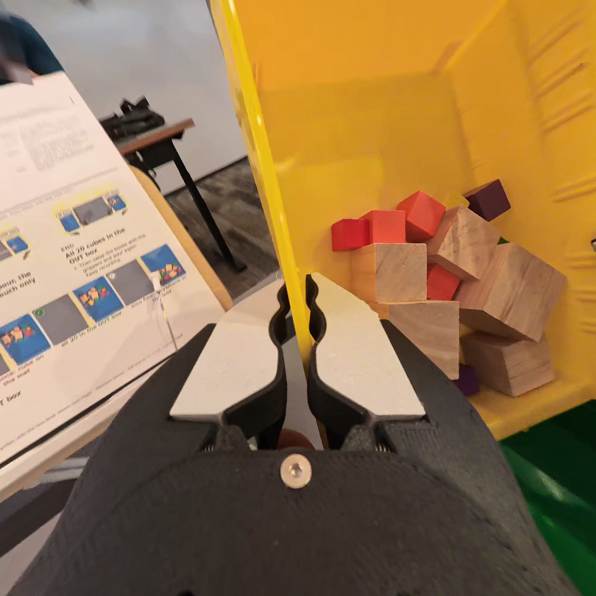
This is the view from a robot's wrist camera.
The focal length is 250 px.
Q: Tell me which of the spot at pixel column 141, row 3 and the spot at pixel column 486, row 273 sits nearer to the lens.
A: the spot at pixel column 486, row 273
Q: What distance separates the spot at pixel column 60, row 236 from the camera?
A: 23.7cm
Q: How far apart are the spot at pixel column 87, row 232 and the spot at pixel column 60, row 236 in real space, point to point?
A: 2.2cm
Q: camera to the spot at pixel column 413, row 310 distance pls
A: 15.2cm
Q: What's the length of the vector from the spot at pixel column 192, row 386 to the spot at pixel column 413, row 310?
A: 13.0cm
Q: Please determine how far apart the spot at pixel column 141, row 3 and the spot at pixel column 498, row 125 are.
A: 473.3cm
Q: How far is the spot at pixel column 87, row 232 from where the picture was taken?
A: 24.3cm
